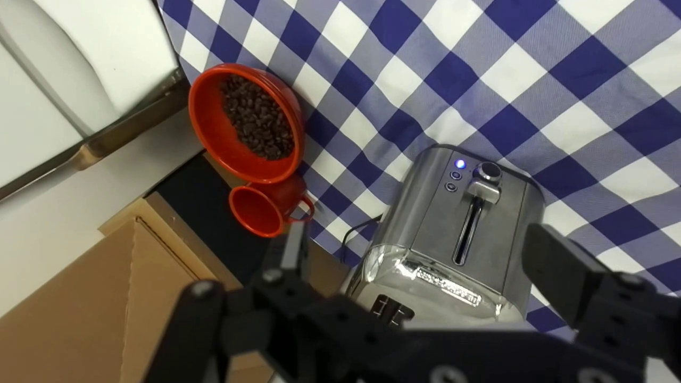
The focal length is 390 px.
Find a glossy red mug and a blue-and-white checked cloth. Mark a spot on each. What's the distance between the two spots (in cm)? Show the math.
Glossy red mug: pixel (258, 213), depth ~ 58.4 cm
Blue-and-white checked cloth: pixel (513, 75), depth ~ 37.6 cm
Difference across the image ~ 32.3 cm
Depth difference = 58.4 - 37.6 = 20.8 cm
Straight-line distance = sqrt(difference across the image**2 + depth difference**2) = sqrt(32.3**2 + 20.8**2) = 38.4 cm
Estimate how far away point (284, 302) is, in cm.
10.4
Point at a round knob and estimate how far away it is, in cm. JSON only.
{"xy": [489, 171], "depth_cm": 39.1}
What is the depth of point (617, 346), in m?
0.083
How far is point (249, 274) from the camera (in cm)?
89.2
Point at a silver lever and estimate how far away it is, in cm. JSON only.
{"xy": [484, 192], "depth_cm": 36.8}
